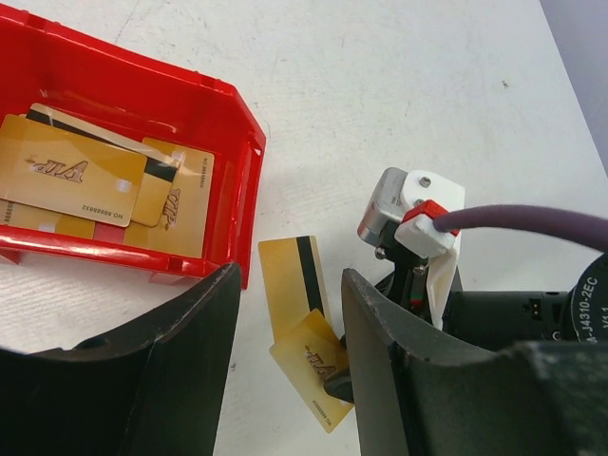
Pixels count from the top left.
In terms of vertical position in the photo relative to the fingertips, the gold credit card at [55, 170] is further up.
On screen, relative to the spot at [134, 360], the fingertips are higher.
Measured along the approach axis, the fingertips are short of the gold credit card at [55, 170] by 9.7 centimetres.
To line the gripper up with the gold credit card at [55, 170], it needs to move 15.5 centimetres left.
